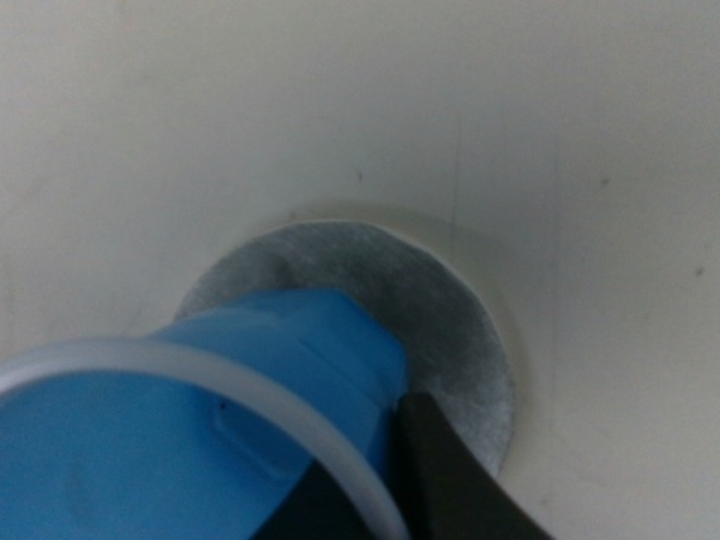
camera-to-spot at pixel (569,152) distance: 16 cm.
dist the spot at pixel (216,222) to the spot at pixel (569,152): 8 cm.
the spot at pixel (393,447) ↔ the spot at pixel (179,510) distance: 7 cm.
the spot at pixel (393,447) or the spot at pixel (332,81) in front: The spot at pixel (393,447).
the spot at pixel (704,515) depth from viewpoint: 16 cm.
